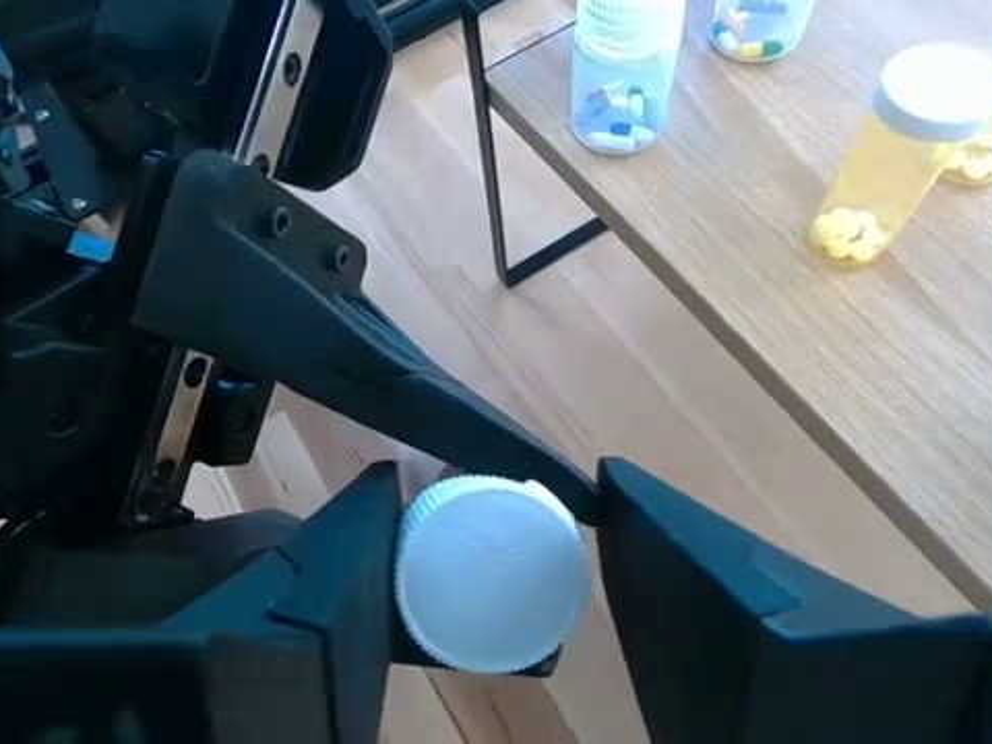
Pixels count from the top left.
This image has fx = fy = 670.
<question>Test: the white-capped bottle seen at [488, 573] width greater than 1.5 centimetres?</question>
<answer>Yes</answer>
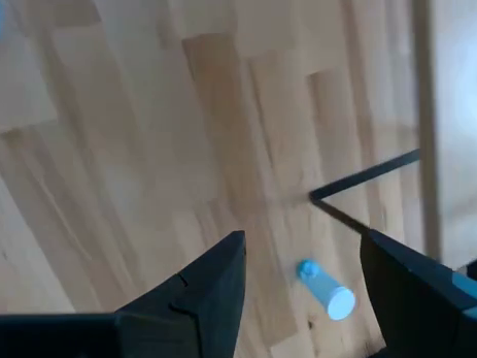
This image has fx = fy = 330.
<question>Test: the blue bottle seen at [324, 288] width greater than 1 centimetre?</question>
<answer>Yes</answer>
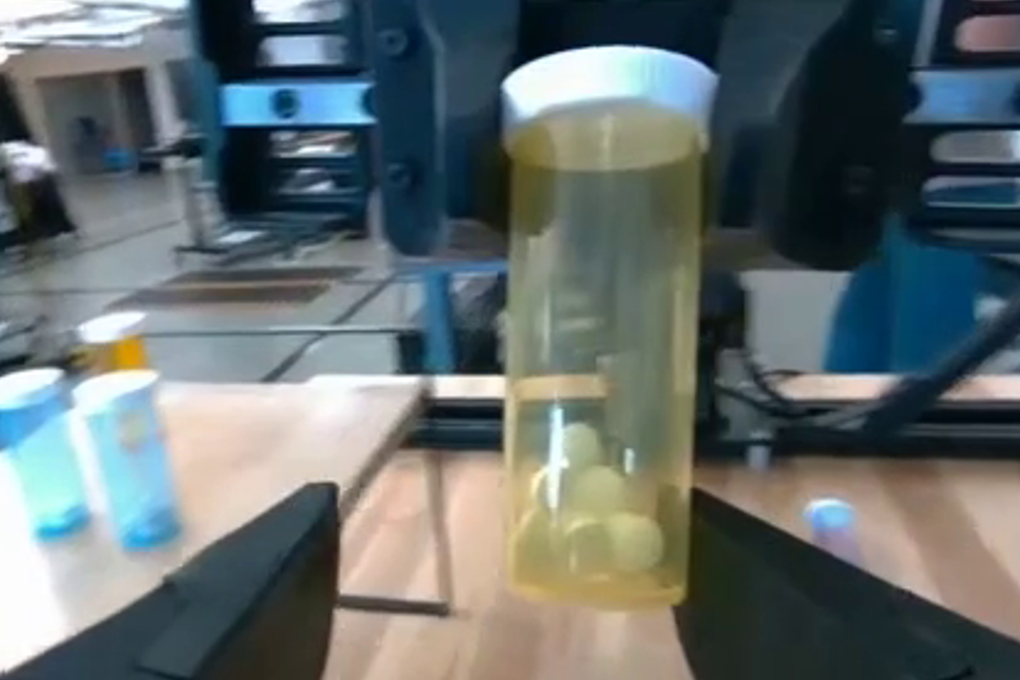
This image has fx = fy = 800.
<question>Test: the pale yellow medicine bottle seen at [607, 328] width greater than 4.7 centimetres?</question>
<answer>No</answer>
